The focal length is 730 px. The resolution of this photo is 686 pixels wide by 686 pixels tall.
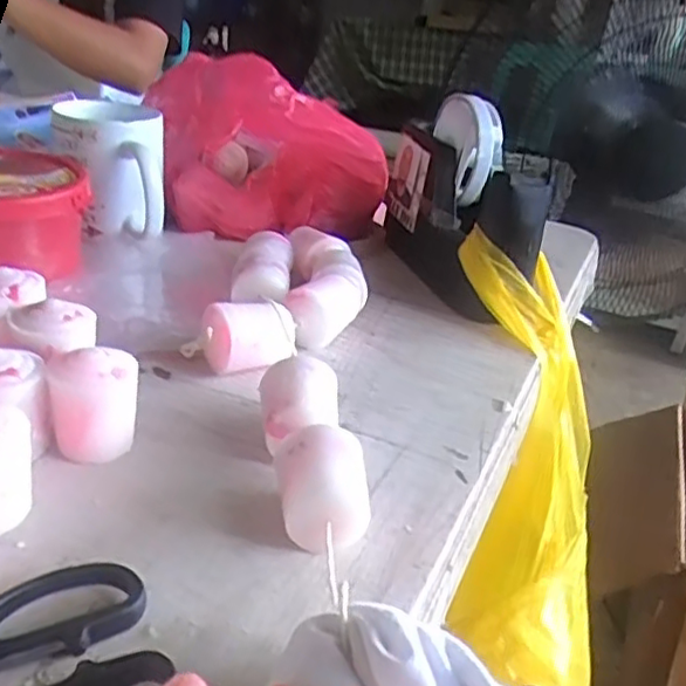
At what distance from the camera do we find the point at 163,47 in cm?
124.1

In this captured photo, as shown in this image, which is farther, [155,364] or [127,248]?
[127,248]

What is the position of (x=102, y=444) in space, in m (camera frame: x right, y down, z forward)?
(-0.107, 0.045, 0.326)

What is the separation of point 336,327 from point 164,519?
0.169 meters

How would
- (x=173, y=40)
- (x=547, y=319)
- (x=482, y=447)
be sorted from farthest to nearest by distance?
1. (x=173, y=40)
2. (x=547, y=319)
3. (x=482, y=447)

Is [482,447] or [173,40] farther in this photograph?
[173,40]

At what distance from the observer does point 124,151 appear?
1.772ft

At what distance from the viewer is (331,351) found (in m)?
0.448

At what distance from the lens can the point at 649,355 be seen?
199.5 cm

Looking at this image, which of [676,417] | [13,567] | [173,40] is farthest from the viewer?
[173,40]

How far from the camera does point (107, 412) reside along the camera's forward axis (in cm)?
32.3

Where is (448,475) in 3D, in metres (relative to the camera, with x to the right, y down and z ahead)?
(0.051, 0.064, 0.355)

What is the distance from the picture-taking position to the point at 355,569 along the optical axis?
29.4 centimetres

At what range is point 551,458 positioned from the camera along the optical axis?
1.588 ft

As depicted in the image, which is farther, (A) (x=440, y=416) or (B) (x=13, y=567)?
(A) (x=440, y=416)

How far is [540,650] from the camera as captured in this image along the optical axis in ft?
1.359

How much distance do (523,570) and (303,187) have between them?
34.0cm

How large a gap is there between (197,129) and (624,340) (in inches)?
63.81

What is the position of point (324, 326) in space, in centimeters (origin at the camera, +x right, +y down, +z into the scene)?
(-1.1, -1.0, 43.3)

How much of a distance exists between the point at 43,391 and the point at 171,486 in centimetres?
6.9

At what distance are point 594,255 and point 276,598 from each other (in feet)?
1.650

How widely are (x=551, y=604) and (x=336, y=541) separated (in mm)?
205

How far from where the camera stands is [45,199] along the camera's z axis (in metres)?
0.474
